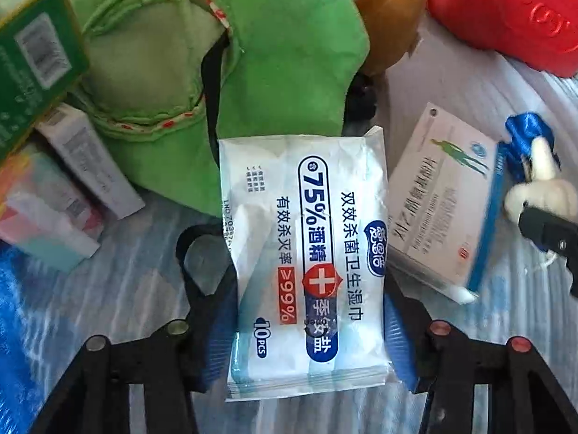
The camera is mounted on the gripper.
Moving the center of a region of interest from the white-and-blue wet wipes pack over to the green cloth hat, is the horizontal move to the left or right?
left
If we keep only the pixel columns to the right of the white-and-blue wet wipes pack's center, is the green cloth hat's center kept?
no
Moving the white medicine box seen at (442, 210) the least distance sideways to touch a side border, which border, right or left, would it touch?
right
